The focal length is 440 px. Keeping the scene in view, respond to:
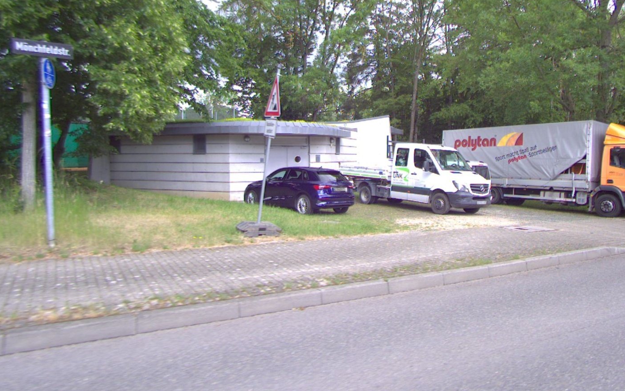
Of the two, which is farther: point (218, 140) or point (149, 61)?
point (218, 140)

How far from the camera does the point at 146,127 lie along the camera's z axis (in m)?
10.4

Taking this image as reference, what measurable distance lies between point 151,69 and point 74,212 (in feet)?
9.50

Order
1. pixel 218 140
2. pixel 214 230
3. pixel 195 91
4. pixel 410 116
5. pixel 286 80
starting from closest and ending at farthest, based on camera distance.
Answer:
pixel 214 230, pixel 195 91, pixel 218 140, pixel 286 80, pixel 410 116

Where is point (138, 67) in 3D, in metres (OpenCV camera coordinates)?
(-3.27, -2.30, 8.33)

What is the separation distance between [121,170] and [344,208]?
11123 millimetres

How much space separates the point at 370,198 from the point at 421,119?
2887cm

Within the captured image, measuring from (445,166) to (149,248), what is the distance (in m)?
10.4

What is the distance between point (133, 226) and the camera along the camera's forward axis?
7970 mm

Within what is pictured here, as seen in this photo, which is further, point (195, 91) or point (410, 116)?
point (410, 116)

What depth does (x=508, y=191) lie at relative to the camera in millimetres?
19260

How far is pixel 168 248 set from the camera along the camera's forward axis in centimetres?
693

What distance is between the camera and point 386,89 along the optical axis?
38.8 m

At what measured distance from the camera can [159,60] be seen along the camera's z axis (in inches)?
343

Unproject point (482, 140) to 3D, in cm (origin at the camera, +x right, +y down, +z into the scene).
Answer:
(793, -246, 2020)

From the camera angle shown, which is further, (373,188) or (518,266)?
(373,188)

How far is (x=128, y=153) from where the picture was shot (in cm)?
1958

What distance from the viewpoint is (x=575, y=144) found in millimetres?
16766

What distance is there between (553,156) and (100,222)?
1678 cm

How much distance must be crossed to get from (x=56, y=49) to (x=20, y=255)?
2.88 meters

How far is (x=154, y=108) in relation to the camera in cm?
873

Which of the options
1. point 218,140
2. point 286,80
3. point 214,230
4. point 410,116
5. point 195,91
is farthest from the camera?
point 410,116

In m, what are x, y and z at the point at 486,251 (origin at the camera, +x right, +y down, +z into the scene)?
(3.05, 0.94, 7.66)
